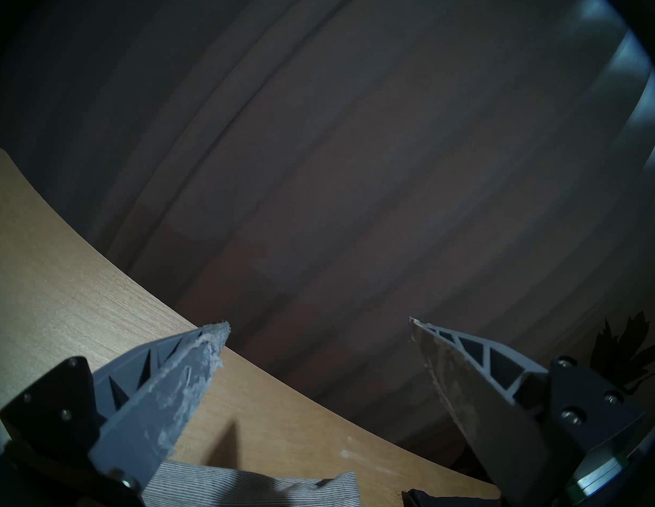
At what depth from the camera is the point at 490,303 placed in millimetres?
864

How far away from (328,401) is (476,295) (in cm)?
72.4

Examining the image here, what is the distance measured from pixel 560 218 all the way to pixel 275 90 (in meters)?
0.939

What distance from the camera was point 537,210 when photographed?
0.730 m

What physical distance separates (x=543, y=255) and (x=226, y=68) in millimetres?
1088

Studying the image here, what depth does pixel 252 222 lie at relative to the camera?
2.342ft

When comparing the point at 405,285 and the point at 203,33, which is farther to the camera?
the point at 405,285

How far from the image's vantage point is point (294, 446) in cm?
22.5

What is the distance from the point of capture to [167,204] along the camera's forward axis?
2.229ft

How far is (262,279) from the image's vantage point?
0.795 meters

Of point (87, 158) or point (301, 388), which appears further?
point (301, 388)

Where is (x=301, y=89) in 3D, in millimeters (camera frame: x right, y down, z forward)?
(-60, -385, 580)

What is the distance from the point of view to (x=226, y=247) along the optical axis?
0.744m

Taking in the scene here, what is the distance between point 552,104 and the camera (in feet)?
1.990

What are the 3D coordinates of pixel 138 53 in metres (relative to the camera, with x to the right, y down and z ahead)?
(-0.457, -0.487, 0.500)

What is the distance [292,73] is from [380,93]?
21.2 centimetres

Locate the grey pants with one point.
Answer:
(255, 495)

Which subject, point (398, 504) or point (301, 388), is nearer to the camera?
point (398, 504)
